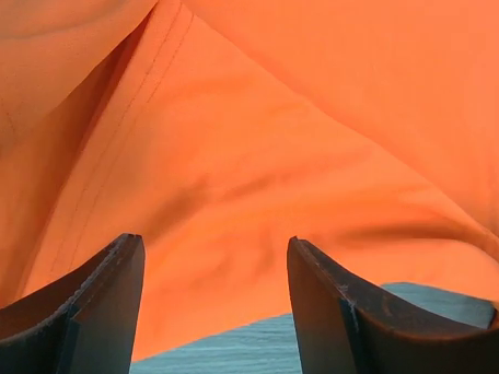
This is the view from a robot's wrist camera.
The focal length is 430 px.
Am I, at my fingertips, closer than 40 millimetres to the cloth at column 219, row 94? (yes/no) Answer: no
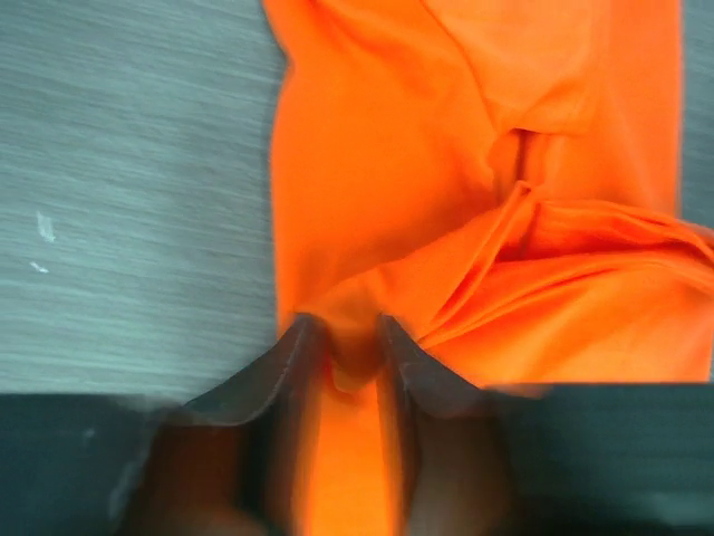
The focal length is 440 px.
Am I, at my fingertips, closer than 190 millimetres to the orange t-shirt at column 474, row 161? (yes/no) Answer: yes
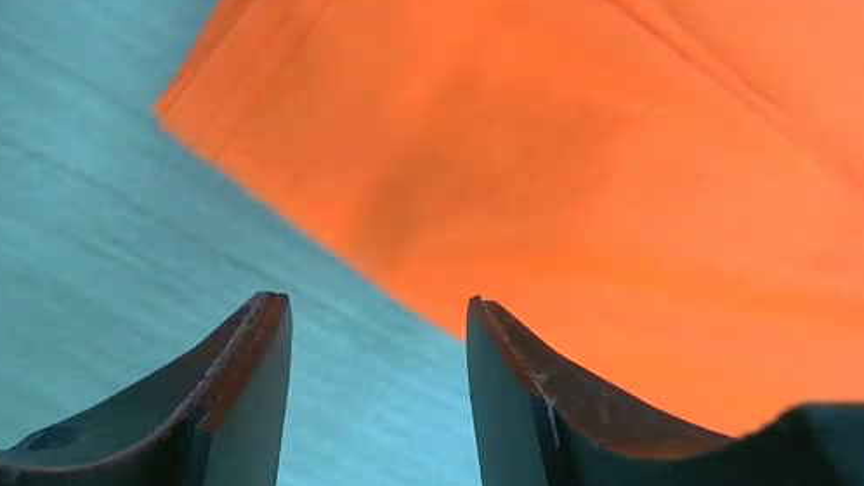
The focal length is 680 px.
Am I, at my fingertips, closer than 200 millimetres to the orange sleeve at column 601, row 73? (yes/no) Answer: yes
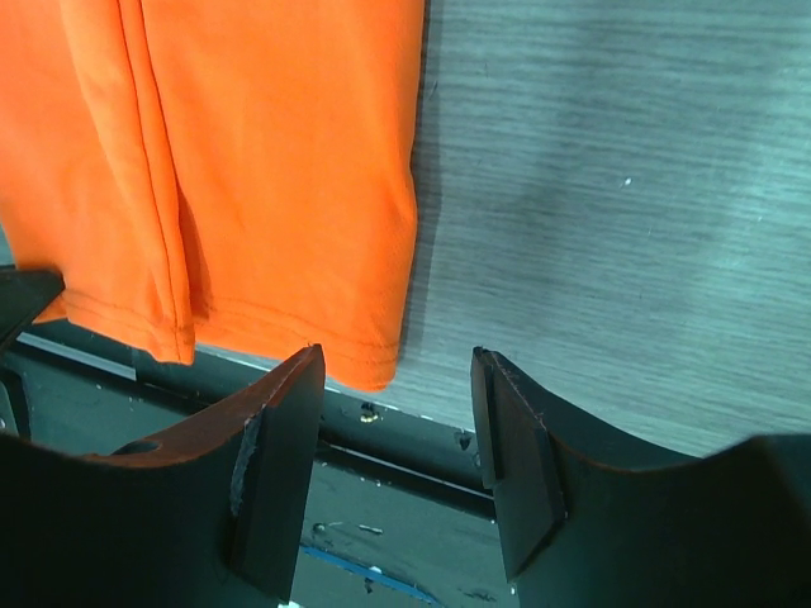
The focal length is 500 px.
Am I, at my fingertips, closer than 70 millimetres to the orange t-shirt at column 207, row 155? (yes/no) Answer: no
